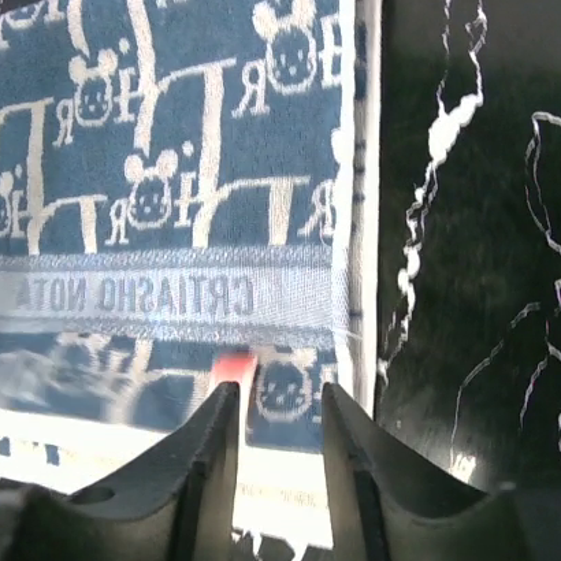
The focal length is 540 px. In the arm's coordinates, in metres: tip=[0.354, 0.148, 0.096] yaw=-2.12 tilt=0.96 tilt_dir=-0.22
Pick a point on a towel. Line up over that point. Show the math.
Towel: pixel (148, 145)
Spot straight below the gripper: (365, 374)
Error right in the picture ≈ -0.105 m
Error up in the picture ≈ 0.110 m
Picture right, in the arm's axes = (cos(yaw), sin(yaw)) = (cos(-2.12), sin(-2.12)) = (-0.522, -0.853)
Picture up, in the arm's axes = (-sin(yaw), cos(yaw)) = (0.853, -0.522)
Move = error right × picture right + error up × picture up = -0.105 × (-0.522, -0.853) + 0.110 × (0.853, -0.522) = (0.149, 0.032) m
Target = tip + move = (0.354, 0.148) + (0.149, 0.032) = (0.503, 0.180) m
Distance to move = √(0.149² + 0.032²) = 0.152 m
Lined up to begin with (within 0.02 m)? 0.152 ≥ 0.02, so no
